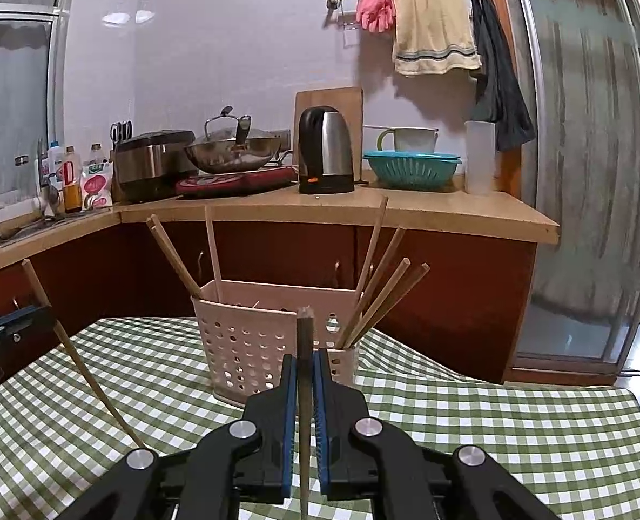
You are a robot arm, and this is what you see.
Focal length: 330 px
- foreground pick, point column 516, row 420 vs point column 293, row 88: point column 516, row 420
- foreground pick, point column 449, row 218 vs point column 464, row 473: point column 464, row 473
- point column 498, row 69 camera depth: 813 mm
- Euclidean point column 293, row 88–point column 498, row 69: 748 mm
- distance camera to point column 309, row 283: 734 mm
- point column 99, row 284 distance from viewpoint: 823 mm
